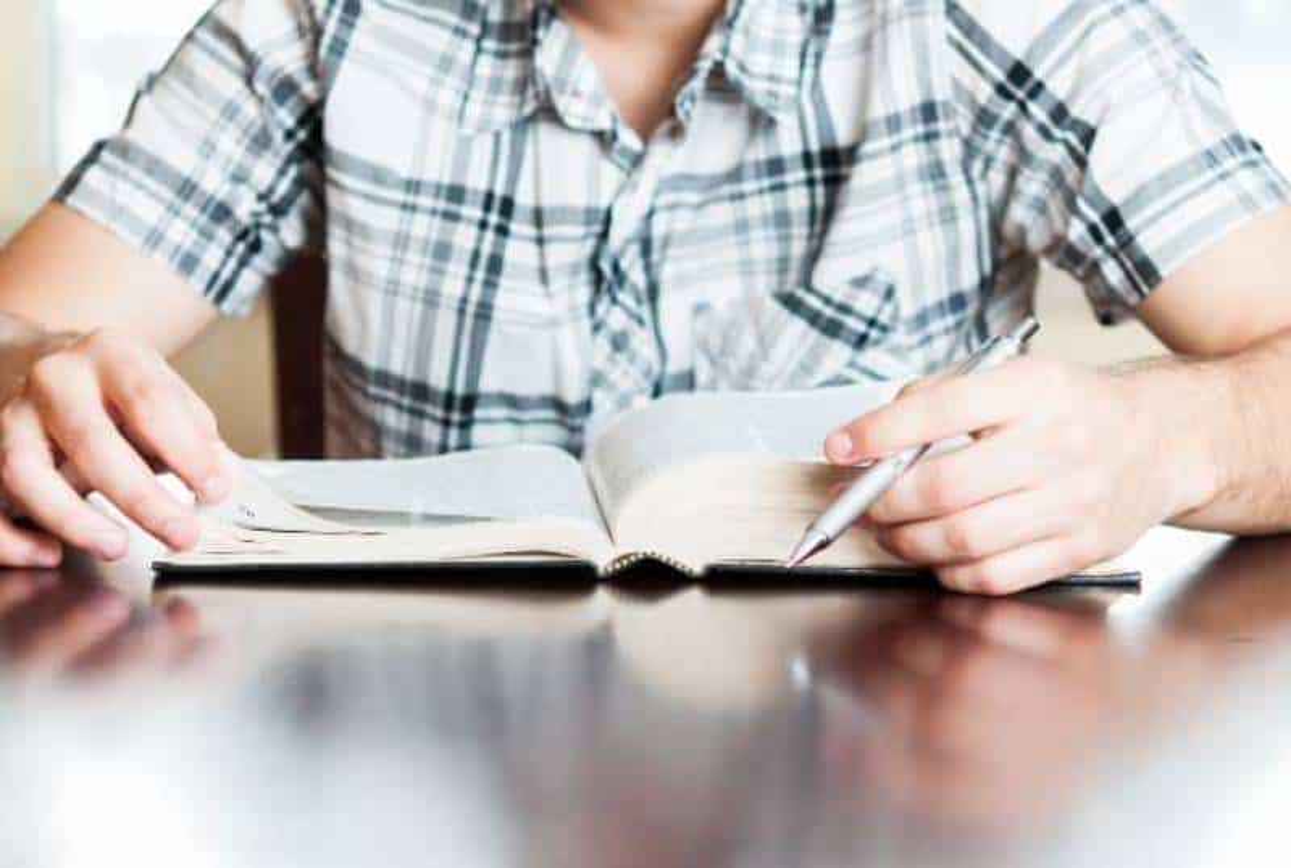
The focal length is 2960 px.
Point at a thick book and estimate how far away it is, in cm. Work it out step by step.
Location: (562, 502)
Edge pixels: (155, 567), (852, 470)
Size in the image = √((852 − 155)² + (567 − 470)²) = 704 px
Physical size ≈ 27.1 cm
Distance = focal length × physical size ÷ size in the image = 2960 × 27.1 ÷ 704 = 113.9 cm
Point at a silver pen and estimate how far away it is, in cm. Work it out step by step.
Location: (898, 462)
Edge pixels: (791, 568), (1033, 317)
Size in the image = √((1033 − 791)² + (568 − 317)²) = 349 px
Physical size ≈ 12.9 cm
Distance = focal length × physical size ÷ size in the image = 2960 × 12.9 ÷ 349 = 109.4 cm
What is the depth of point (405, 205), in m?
1.550
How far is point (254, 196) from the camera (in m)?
1.582
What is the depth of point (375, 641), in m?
1.041
